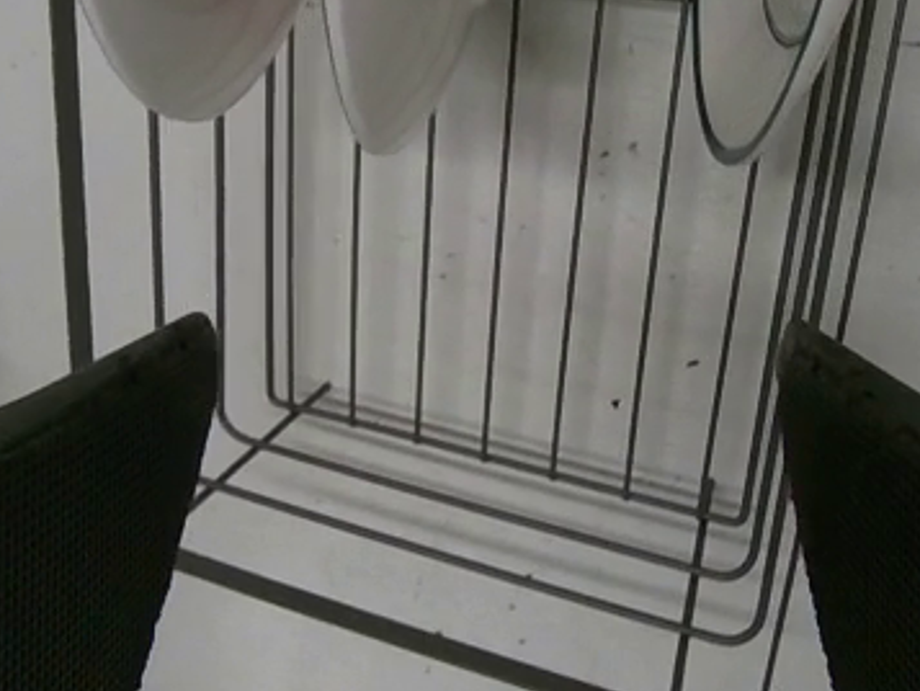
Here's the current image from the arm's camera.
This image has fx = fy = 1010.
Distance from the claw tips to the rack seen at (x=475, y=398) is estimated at 29cm.
